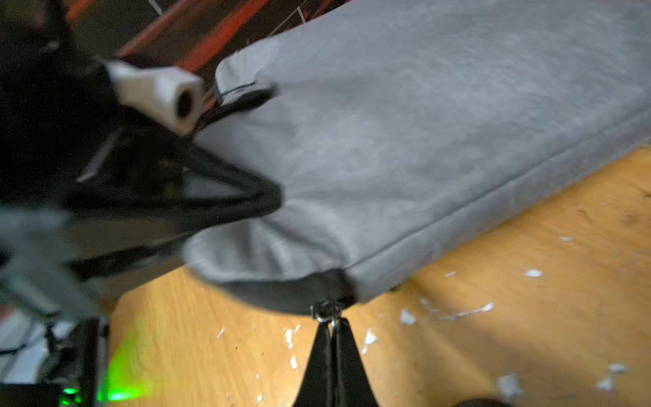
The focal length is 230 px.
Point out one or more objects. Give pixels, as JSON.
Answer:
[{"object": "black carry handle", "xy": [250, 102]}]

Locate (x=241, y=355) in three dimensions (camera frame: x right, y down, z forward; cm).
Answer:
(-6.1, 10.5, 16.9)

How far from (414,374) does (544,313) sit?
69mm

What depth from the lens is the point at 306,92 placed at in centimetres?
15.3

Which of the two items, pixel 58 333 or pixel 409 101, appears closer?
pixel 409 101

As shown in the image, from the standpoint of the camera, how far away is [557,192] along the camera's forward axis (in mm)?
132

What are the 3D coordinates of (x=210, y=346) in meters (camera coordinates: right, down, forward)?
(-0.093, 0.110, 0.186)

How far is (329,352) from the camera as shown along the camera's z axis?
75 mm

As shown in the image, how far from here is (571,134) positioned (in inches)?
4.26

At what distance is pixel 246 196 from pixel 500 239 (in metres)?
0.14

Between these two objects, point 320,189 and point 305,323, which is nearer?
point 320,189

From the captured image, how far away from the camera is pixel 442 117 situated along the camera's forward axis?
113 mm

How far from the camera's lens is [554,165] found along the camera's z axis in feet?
0.35

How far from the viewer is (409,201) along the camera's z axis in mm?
94

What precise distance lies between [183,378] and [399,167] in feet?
0.73

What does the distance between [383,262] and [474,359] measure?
76 mm

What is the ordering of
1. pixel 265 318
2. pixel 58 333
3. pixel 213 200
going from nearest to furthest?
pixel 213 200 < pixel 265 318 < pixel 58 333

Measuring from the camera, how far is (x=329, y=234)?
0.310 ft
